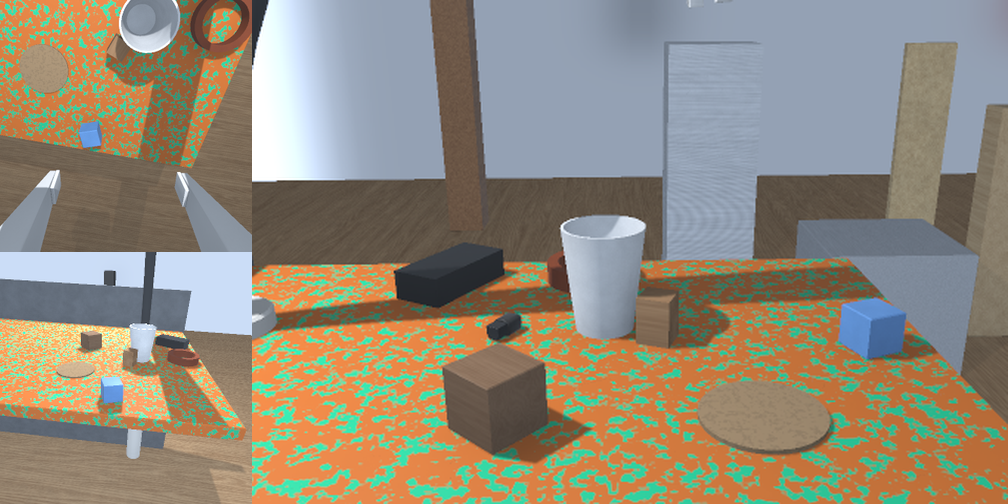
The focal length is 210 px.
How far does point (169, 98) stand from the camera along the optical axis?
1.480 feet

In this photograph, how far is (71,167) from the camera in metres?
1.614

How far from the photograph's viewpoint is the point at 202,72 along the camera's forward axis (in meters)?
0.425

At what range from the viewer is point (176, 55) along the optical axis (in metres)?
0.405

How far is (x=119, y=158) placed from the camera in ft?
5.204

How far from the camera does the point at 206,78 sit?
0.433 metres

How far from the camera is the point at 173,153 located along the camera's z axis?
526 mm

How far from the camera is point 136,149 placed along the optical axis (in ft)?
1.696

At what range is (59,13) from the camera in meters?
0.353
